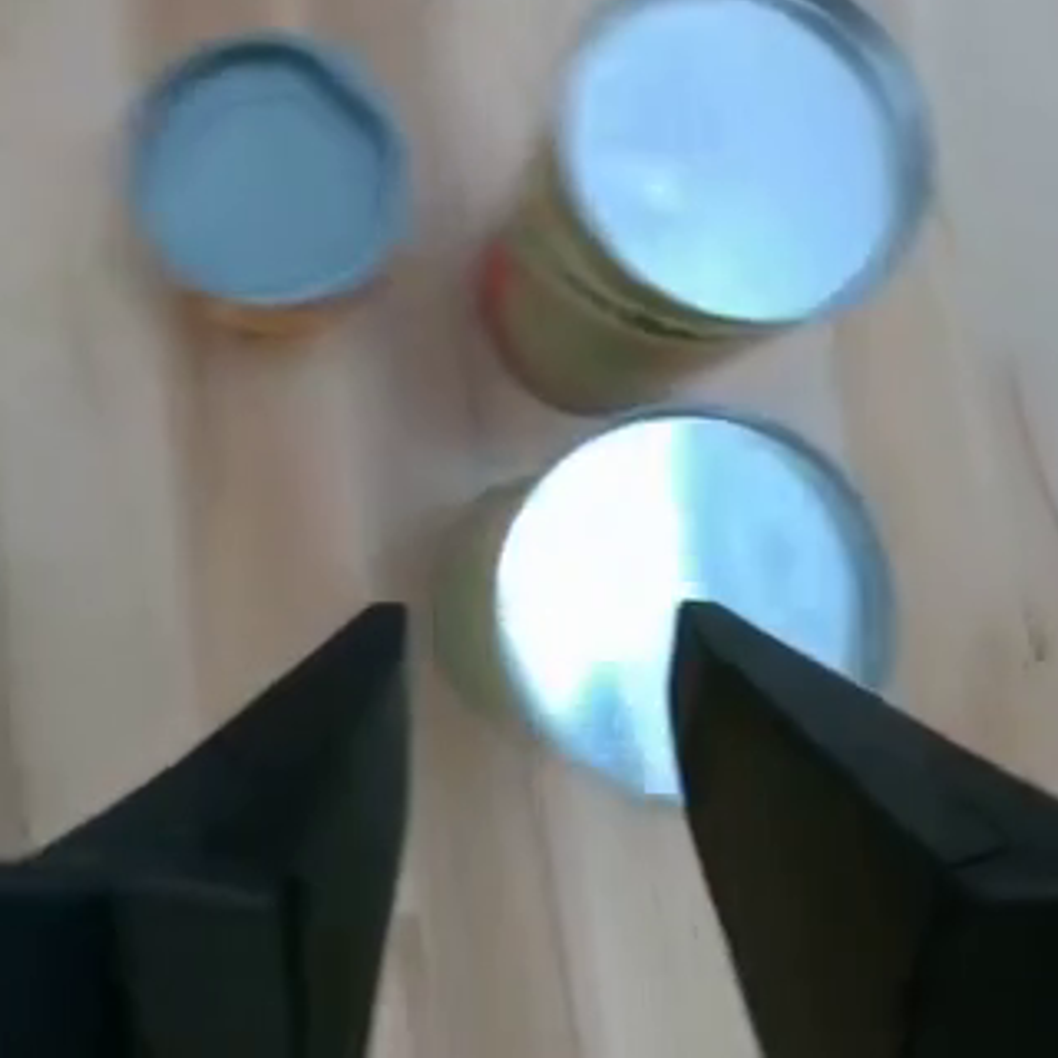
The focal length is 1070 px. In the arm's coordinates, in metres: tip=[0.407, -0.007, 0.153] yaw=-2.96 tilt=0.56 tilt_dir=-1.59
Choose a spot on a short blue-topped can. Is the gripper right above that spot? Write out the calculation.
Short blue-topped can: at (262, 173)
Spot straight below the gripper: (413, 663)
Gap right in the image ≈ -0.039 m
Gap up in the image ≈ 0.110 m
Image right, in the arm's axes = (cos(yaw), sin(yaw)) = (cos(-2.96), sin(-2.96)) = (-0.984, -0.181)
Image up, in the arm's axes = (-sin(yaw), cos(yaw)) = (0.181, -0.984)
Move = gap right * image right + gap up * image up = -0.039 * (-0.984, -0.181) + 0.110 * (0.181, -0.984) = (0.058, -0.101) m
New position = tip + move = (0.407, -0.007) + (0.058, -0.101) = (0.465, -0.108) m
Length of the move = sqrt(0.058^2 + (-0.101)^2) = 0.116 m
Lined up (within 0.02 m)? 0.116 >= 0.02, so no
